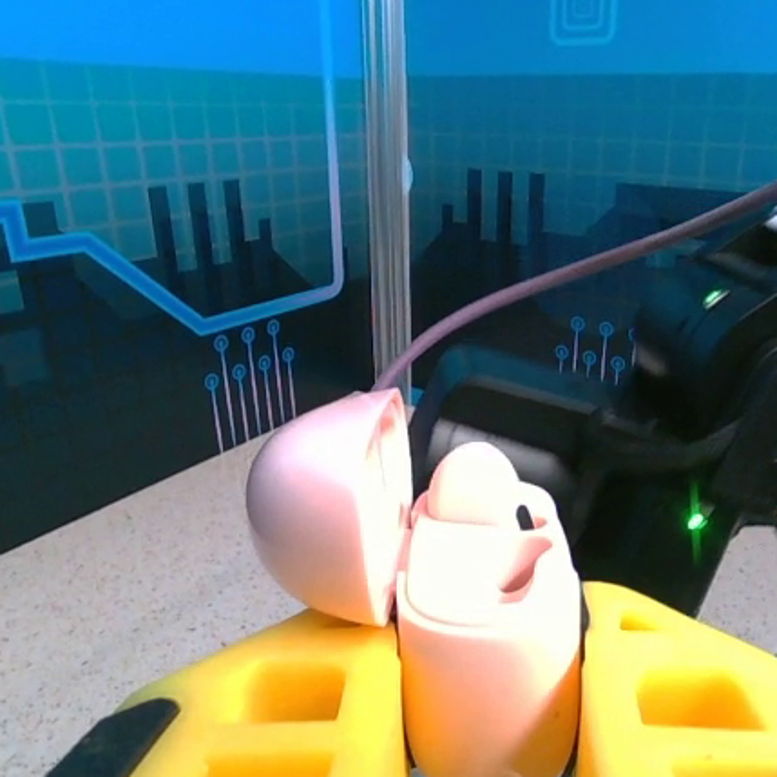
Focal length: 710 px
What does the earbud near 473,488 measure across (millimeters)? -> 11 millimetres or so.
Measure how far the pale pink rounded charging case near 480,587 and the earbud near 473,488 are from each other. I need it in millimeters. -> I get 17 millimetres.
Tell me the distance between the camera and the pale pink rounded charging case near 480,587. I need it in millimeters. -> The camera is 75 millimetres from the pale pink rounded charging case near 480,587.
